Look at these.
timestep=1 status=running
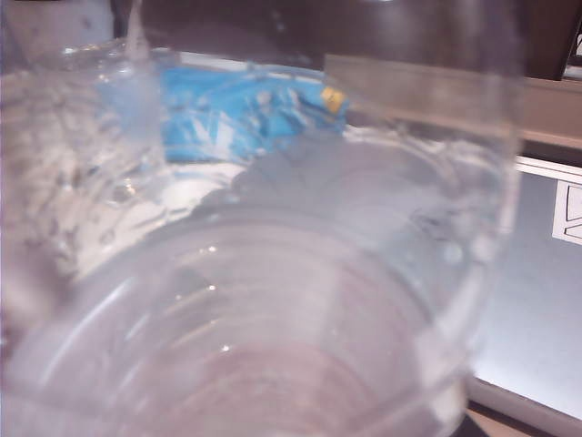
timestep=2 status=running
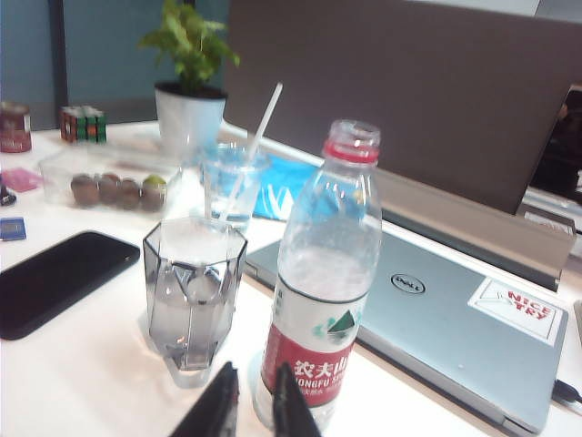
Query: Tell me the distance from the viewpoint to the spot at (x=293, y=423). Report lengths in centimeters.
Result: Around 7.1 centimeters.
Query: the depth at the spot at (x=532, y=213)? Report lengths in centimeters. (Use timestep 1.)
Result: The spot at (x=532, y=213) sits about 28.5 centimeters away.
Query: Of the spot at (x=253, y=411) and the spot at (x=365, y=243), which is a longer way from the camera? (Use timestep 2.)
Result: That's the spot at (x=253, y=411).
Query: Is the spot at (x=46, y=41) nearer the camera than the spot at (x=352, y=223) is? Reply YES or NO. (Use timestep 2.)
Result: NO
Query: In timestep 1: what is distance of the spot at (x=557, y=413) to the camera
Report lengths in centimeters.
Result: About 16.5 centimeters.
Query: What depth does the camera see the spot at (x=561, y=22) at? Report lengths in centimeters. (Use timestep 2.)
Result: Close to 59.0 centimeters.
